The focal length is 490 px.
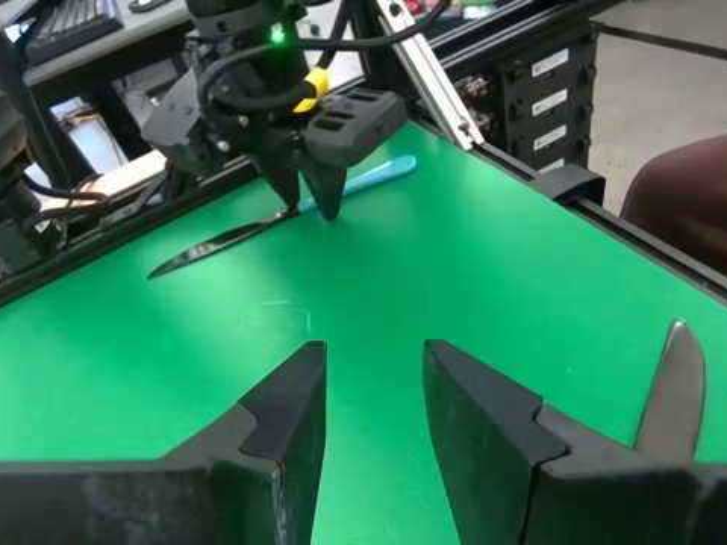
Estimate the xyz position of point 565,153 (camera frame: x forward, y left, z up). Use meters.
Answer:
(0.595, -0.239, 0.141)

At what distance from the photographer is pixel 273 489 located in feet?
0.172

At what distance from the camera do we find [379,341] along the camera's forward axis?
10.90 inches

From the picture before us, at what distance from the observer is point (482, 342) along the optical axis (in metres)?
0.259

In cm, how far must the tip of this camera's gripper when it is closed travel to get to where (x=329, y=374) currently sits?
16.5

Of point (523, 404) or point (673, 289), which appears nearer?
point (523, 404)

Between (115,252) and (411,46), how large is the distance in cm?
31.1

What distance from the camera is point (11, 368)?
0.342 m

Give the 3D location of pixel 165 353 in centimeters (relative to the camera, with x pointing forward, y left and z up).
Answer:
(31.3, 12.9, -5.3)

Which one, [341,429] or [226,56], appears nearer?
[341,429]

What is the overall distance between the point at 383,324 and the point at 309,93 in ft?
0.476

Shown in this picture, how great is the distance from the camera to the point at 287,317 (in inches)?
12.19

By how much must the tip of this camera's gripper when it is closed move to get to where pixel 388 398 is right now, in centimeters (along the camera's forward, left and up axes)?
(13.9, -0.8, -4.4)

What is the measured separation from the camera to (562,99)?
1.805 feet

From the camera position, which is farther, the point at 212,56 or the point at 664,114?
the point at 664,114

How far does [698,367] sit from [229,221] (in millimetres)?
331

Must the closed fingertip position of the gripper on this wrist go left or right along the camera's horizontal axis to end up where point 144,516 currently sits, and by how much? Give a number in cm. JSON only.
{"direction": "left", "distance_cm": 2.1}

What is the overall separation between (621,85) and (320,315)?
7.282 feet

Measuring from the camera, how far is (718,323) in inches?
9.16

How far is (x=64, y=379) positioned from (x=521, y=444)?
34.1 centimetres

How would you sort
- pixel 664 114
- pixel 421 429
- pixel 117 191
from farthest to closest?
1. pixel 664 114
2. pixel 117 191
3. pixel 421 429

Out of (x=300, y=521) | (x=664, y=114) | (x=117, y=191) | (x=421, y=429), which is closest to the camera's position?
(x=300, y=521)

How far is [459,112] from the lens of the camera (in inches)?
16.19

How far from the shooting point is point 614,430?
0.691 feet

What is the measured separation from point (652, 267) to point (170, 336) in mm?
291

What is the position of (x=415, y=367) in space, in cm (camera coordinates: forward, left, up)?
(25.9, -2.7, -5.0)

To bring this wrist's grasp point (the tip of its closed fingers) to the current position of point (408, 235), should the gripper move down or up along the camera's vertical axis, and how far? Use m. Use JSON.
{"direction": "up", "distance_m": 0.045}
